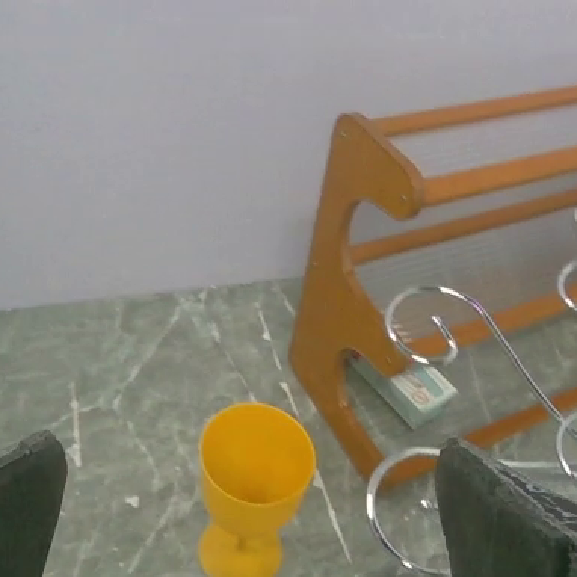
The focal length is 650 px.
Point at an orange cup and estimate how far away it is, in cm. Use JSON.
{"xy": [256, 444], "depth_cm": 51.0}
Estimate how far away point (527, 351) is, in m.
0.790
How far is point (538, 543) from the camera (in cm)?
9.0
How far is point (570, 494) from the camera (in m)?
0.665
